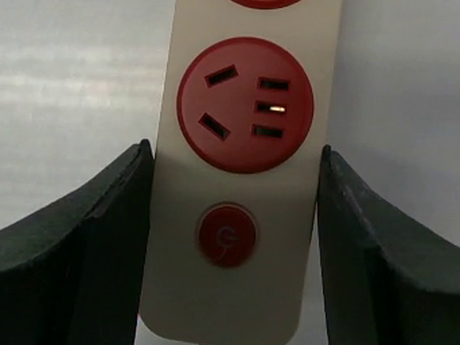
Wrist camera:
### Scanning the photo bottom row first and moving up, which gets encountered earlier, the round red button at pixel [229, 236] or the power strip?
The round red button

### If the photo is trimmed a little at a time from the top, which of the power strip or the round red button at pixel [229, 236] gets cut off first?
The power strip

